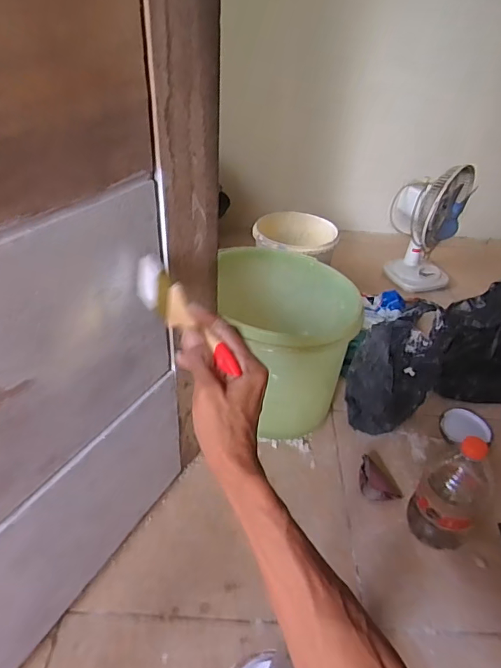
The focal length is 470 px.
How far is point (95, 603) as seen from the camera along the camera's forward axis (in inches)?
24.75

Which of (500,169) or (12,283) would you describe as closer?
(12,283)

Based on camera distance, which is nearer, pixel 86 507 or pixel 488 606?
pixel 86 507

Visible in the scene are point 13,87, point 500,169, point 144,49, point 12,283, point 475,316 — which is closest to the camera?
point 13,87

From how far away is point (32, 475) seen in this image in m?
0.47

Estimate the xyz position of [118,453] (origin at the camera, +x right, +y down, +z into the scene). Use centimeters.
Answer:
(-16.9, 15.3, 59.8)

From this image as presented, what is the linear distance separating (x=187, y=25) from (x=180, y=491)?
645mm

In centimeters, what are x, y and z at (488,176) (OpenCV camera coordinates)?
(90.0, -59.5, 176.9)

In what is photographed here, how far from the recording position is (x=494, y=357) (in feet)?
3.31

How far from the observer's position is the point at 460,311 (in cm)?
111.5

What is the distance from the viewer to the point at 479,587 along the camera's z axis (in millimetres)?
674

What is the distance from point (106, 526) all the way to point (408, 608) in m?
0.43

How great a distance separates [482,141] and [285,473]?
152.5 cm

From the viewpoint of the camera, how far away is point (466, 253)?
1.76 m

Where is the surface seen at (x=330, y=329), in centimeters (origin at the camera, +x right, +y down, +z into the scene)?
(15.2, -0.9, 88.9)

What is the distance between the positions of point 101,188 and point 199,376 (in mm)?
195

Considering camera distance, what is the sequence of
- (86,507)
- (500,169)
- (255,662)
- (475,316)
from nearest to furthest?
(255,662) → (86,507) → (475,316) → (500,169)

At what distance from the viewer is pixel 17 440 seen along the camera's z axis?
1.441 feet

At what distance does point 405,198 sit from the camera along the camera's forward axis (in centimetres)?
129.6

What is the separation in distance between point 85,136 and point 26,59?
0.07 metres

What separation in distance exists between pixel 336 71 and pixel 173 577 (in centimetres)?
144.2

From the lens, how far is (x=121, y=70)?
39.8cm

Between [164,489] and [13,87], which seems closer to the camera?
[13,87]
